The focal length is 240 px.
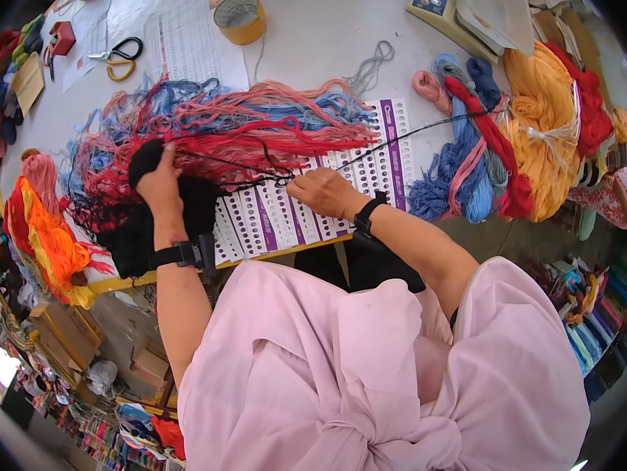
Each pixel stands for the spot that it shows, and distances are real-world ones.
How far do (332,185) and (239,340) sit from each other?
294 millimetres

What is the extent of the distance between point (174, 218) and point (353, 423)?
1.060 ft

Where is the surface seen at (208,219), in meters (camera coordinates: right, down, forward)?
(-0.212, -0.033, 0.457)

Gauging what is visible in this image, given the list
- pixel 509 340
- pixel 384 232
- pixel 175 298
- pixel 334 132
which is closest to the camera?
pixel 509 340

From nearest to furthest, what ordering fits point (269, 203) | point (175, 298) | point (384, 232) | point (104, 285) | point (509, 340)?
point (509, 340), point (175, 298), point (384, 232), point (269, 203), point (104, 285)

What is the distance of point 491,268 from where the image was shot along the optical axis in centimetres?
18.5

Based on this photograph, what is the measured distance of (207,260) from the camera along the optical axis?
0.35 m

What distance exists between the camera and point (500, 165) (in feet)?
1.35

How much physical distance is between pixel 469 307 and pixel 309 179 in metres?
0.34

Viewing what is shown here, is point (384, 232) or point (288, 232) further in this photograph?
point (288, 232)

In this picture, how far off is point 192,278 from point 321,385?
0.747 ft

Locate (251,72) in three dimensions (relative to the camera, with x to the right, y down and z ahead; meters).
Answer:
(-0.115, -0.307, 0.369)

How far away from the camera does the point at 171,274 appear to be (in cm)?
27.8

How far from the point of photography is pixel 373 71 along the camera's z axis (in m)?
0.38

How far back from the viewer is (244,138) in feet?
1.30

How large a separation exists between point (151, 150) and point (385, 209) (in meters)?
0.38

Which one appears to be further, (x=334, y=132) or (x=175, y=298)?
(x=334, y=132)

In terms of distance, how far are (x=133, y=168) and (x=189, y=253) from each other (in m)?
0.16

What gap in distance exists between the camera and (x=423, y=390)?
0.526 ft

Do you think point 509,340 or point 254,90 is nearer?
point 509,340

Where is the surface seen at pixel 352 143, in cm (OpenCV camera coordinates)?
(7.5, -17.5, 43.1)

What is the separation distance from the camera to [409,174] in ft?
1.54

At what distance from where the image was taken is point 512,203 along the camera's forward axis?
0.48 m
